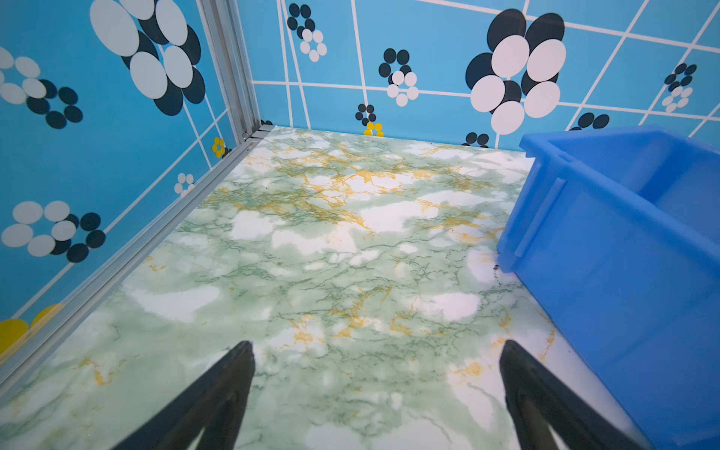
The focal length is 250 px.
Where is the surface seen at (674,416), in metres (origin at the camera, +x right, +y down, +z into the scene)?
(0.162, 0.106, 0.136)

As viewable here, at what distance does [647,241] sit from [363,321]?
17.7 centimetres

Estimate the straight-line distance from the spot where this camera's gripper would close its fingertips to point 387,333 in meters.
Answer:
0.103

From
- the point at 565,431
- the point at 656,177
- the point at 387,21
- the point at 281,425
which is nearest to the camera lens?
the point at 565,431

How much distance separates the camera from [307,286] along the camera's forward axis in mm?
215

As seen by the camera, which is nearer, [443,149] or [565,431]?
[565,431]

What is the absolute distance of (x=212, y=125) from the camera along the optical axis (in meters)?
0.385

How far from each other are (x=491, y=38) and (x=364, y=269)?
14.77 inches

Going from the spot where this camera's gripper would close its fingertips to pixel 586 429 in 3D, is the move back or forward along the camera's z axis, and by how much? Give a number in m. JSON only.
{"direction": "back", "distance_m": 0.037}

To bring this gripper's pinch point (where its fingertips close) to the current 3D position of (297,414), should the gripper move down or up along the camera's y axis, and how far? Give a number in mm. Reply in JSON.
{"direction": "down", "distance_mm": 64}

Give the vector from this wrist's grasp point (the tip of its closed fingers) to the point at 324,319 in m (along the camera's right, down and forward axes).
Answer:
(-0.038, 0.029, 0.101)

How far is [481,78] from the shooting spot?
1.351 ft

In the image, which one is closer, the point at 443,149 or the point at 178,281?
the point at 178,281

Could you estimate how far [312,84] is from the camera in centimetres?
42.7

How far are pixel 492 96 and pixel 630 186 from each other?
9.61 inches

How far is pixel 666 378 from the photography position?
13.7 cm

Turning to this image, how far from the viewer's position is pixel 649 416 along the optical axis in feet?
0.485

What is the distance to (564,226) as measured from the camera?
17.8 cm

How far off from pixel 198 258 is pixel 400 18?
38.8 centimetres

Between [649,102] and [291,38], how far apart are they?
596mm

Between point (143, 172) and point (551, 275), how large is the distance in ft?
1.382

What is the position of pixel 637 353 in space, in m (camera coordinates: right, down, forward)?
(0.155, 0.080, 0.148)

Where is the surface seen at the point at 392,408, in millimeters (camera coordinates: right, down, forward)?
(11, 116, 156)

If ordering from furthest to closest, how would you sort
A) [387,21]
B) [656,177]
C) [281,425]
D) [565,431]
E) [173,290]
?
[387,21], [656,177], [173,290], [281,425], [565,431]

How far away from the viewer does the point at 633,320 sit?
0.147 meters

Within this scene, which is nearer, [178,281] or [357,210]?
[178,281]

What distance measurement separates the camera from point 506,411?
158 mm
